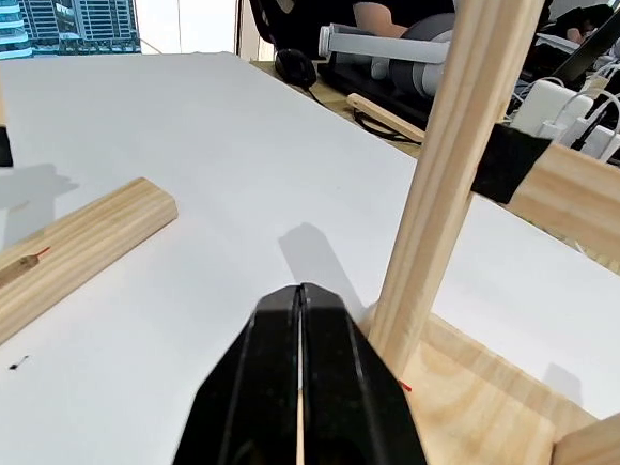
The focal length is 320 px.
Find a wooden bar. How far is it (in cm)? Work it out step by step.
Position in the image: (26, 279)
Edge pixels: (29, 237), (69, 292)
Span in the image = √((69 − 29)² + (292 − 237)²) = 68 px
Physical span ≈ 4.0 cm
Depth = focal length × physical span / span in the image = 320 × 4.0 / 68 = 18.8 cm
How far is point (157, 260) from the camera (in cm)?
22.7
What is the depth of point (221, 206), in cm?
27.8
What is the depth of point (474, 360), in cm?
18.9
